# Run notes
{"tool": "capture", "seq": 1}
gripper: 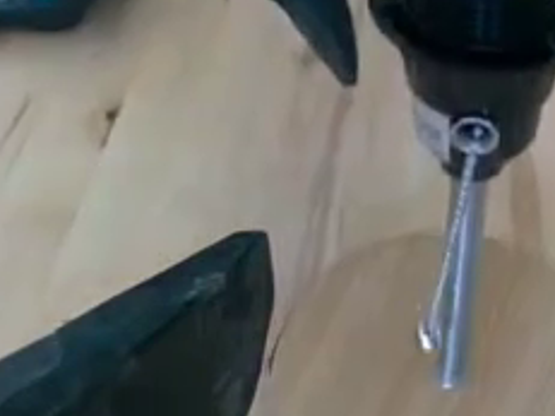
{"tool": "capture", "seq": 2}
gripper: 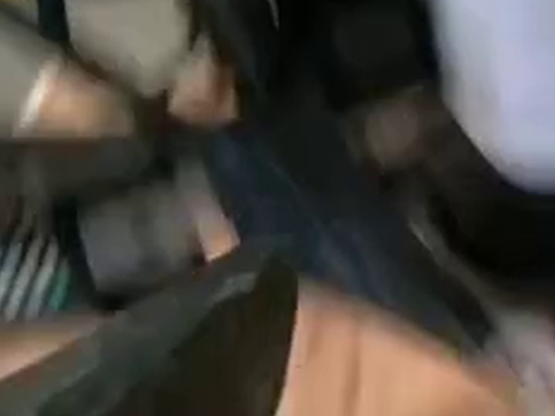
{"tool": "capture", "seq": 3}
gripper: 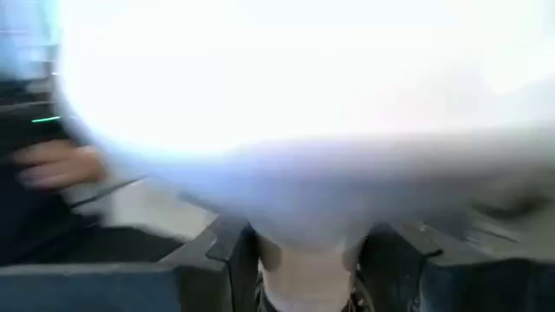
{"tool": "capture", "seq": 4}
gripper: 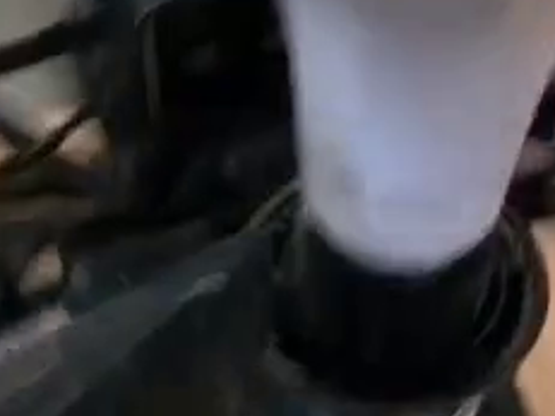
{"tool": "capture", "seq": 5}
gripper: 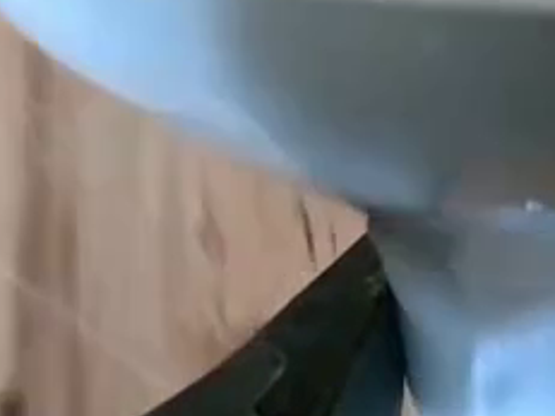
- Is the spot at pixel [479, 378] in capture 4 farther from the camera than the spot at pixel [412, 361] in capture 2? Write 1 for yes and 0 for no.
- 0
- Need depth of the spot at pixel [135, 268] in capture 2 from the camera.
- 522 mm
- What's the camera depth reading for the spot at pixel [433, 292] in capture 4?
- 149 mm
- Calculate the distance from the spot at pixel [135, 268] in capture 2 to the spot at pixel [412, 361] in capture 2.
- 183 mm
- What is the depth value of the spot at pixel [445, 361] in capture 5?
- 79 mm
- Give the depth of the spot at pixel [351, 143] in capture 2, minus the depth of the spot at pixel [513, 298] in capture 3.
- 185 mm
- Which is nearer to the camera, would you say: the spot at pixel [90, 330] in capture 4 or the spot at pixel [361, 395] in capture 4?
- The spot at pixel [90, 330] in capture 4
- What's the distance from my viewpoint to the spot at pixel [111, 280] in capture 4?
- 210 mm
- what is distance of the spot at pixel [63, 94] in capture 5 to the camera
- 214 mm
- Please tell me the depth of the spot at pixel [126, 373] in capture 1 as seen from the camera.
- 74 mm
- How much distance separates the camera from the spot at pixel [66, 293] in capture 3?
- 35 mm
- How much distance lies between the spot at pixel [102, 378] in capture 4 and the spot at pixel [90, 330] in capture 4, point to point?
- 11 mm
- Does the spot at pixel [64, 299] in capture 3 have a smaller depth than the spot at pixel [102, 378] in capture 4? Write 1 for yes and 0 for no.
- 1
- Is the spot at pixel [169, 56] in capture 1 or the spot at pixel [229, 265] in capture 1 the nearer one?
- The spot at pixel [229, 265] in capture 1
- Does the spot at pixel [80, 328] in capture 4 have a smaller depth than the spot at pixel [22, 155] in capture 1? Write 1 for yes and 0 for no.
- 1
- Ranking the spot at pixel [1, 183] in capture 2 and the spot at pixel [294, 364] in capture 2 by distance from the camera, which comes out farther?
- The spot at pixel [1, 183] in capture 2
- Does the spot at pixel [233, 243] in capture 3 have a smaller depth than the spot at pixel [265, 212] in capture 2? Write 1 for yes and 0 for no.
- 1
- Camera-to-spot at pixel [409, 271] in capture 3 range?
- 63 mm
